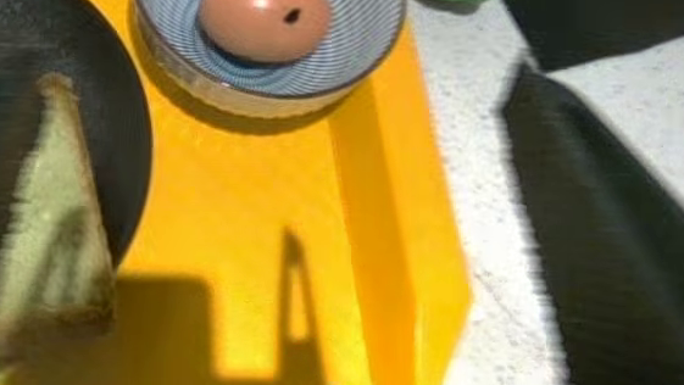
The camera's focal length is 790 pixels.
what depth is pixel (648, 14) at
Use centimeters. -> 45.9 centimeters
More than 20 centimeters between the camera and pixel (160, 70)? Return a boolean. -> True
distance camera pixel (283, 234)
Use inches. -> 13.4 inches
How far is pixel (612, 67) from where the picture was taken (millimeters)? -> 437 millimeters
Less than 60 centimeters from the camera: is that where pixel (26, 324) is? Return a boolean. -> True
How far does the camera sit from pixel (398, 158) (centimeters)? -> 33.8 centimeters
